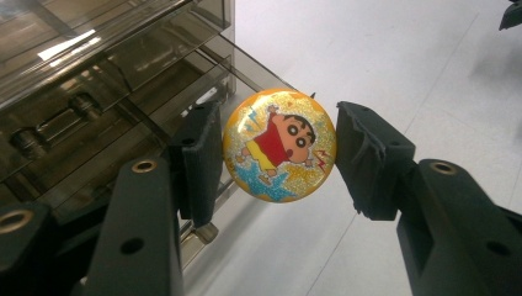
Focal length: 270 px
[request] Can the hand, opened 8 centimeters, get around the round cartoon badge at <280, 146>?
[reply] yes
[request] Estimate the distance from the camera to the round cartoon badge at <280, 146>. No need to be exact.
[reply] about 9 centimeters
